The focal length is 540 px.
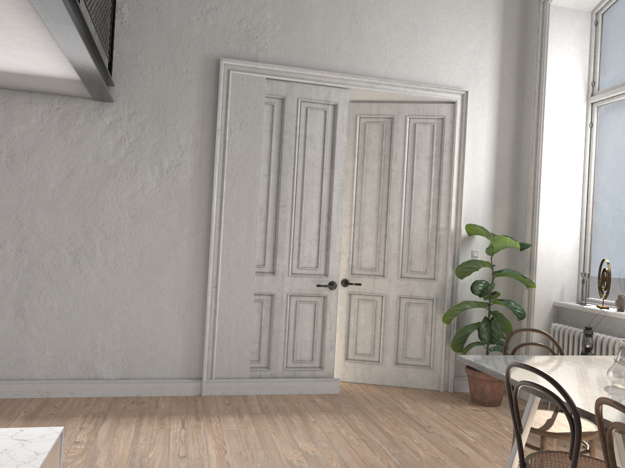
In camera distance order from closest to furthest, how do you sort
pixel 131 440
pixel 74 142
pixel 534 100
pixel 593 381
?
pixel 593 381, pixel 131 440, pixel 74 142, pixel 534 100

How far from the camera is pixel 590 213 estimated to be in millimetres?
5100

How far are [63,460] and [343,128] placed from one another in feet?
11.3

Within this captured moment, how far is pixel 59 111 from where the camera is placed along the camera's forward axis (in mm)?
4416

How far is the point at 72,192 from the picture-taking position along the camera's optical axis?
444 centimetres

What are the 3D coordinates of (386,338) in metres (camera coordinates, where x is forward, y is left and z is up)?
(5.34, -0.73, -0.99)

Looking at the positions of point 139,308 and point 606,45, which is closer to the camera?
point 139,308

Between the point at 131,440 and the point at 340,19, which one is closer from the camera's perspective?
the point at 131,440

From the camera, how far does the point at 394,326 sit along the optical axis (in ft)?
17.5

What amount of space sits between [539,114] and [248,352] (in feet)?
11.5

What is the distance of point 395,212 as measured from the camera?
5.34 m

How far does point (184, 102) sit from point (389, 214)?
2.20 meters

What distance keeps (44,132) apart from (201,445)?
278cm

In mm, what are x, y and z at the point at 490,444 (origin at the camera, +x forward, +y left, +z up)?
(3863, -1270, -1472)

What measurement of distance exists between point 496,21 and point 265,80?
7.92 ft

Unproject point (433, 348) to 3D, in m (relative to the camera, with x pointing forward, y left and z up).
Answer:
(5.26, -1.17, -1.07)

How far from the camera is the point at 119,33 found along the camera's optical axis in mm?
4520

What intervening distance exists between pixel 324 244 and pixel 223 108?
4.94 feet

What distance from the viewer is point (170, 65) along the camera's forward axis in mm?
4620

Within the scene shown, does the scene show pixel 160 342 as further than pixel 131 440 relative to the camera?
Yes

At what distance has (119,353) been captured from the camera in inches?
179

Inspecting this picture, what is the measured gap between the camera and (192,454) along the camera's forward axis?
3.40m

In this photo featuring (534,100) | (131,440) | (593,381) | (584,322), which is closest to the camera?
(593,381)
